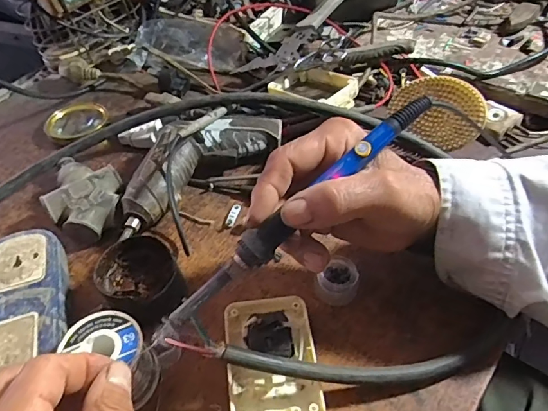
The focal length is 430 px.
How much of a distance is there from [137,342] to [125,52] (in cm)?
41.1

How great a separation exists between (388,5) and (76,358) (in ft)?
1.846

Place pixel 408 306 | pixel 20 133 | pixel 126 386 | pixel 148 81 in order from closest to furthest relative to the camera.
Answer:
pixel 126 386, pixel 408 306, pixel 20 133, pixel 148 81

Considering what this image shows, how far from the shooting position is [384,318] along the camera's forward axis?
327mm

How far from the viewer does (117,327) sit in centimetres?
27.6

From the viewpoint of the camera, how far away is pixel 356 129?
27.4 centimetres

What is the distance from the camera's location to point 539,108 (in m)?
0.455

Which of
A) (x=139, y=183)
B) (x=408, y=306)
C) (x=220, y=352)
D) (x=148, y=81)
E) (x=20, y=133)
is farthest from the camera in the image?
(x=148, y=81)

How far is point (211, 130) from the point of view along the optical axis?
1.376ft

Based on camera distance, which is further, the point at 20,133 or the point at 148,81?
the point at 148,81

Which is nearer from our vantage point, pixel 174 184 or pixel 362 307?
pixel 362 307

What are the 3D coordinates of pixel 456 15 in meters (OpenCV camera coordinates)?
(0.244, -0.255, 0.576)

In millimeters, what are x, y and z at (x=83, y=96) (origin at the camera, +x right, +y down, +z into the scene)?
(-233, -133, 527)

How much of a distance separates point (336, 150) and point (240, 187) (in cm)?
16.3

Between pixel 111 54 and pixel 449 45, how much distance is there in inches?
16.90

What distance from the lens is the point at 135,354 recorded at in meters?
0.266

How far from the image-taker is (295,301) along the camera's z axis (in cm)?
32.0

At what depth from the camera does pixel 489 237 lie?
0.892 ft

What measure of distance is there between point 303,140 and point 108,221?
0.670ft

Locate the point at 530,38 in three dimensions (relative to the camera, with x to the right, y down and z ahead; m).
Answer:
(0.311, -0.202, 0.522)

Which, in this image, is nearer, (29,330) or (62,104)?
(29,330)

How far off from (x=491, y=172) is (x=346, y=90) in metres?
0.207

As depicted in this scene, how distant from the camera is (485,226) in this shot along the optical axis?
0.271 meters
